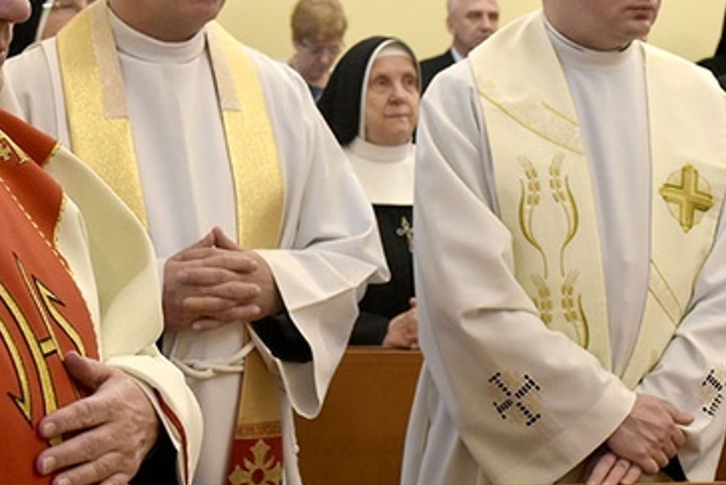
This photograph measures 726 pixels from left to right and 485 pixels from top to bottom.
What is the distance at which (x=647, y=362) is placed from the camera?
11.3 ft

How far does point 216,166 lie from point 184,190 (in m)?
0.09

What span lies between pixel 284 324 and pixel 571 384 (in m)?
0.64

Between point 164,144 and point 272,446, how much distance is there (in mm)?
735

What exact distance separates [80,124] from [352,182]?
67 centimetres

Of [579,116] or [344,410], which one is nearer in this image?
[579,116]

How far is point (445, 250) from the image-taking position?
3.38 metres

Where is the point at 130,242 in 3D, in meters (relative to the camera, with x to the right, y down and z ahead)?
(-0.35, 0.00, 2.28)

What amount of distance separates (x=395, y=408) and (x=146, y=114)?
1.62 meters

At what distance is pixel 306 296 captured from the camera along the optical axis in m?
3.24

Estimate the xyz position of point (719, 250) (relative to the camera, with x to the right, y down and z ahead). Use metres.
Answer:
(0.85, 0.02, 3.53)

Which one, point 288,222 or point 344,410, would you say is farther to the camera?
point 344,410

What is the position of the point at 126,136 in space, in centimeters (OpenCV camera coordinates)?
(-53, -24, 338)

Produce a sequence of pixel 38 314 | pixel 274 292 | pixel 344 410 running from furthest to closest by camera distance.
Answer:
pixel 344 410, pixel 274 292, pixel 38 314

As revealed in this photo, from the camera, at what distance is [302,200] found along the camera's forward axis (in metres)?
3.56

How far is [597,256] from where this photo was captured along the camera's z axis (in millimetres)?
3489

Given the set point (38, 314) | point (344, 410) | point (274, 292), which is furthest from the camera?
point (344, 410)

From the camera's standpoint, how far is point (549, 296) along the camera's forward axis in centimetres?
346

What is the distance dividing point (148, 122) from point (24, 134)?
1.23 meters

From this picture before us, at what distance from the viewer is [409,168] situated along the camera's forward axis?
223 inches

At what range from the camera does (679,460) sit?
336 cm

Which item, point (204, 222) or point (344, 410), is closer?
point (204, 222)

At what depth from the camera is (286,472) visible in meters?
3.46
